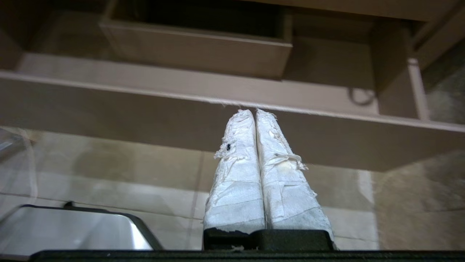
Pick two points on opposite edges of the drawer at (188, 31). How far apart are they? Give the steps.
Physical size ≈ 41.9 cm
Opposite edges: (101, 21), (291, 43)
Apparent size = √((291 - 101)² + (43 - 21)²) = 191 px
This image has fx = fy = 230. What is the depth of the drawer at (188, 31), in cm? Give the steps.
Depth = focal length · physical size / apparent size = 230 · 41.9 / 191 = 50.5 cm
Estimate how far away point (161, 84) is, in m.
0.592
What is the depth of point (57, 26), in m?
0.643
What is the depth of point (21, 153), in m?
0.777
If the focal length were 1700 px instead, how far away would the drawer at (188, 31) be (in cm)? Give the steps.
Depth = focal length · physical size / apparent size = 1700 · 41.9 / 191 = 372.9 cm
